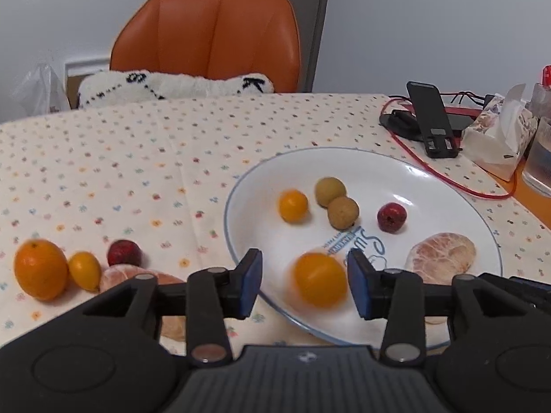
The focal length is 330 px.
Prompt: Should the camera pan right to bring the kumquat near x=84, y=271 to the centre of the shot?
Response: no

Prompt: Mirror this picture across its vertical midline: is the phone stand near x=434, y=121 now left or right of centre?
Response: left

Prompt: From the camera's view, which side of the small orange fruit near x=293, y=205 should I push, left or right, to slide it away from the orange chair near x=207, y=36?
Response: left

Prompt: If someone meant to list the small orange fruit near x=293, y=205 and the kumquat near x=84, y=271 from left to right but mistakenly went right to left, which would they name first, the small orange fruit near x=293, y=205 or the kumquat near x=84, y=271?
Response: the small orange fruit

